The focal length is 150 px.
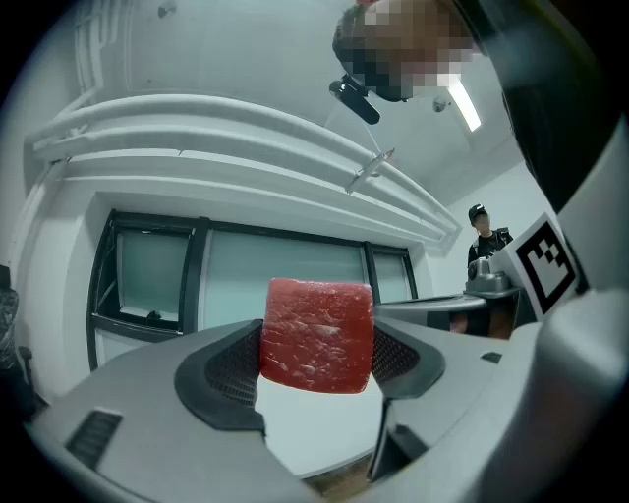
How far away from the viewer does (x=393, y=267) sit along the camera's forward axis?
181.0 centimetres

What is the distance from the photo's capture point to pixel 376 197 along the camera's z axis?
1.19 m

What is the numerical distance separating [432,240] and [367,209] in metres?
1.60

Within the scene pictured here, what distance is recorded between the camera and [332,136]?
0.69 metres

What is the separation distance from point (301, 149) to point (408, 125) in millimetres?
1795

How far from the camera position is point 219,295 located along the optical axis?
0.93 meters

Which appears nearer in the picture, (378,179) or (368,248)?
(378,179)

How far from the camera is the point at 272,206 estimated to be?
0.97 metres

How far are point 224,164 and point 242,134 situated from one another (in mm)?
246

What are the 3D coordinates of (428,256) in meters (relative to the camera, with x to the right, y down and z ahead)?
(1.560, 0.090, 1.746)

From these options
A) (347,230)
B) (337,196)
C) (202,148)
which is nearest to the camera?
(202,148)

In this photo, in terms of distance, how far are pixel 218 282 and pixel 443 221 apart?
9.031ft

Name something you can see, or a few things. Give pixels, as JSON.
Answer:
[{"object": "meat", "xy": [317, 334]}]

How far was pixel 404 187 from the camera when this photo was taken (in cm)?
106.4

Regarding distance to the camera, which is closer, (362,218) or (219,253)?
(219,253)

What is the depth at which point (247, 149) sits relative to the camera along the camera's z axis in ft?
2.30

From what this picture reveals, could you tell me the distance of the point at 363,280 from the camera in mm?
1531

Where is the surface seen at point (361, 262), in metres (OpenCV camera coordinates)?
(0.519, 0.138, 1.596)
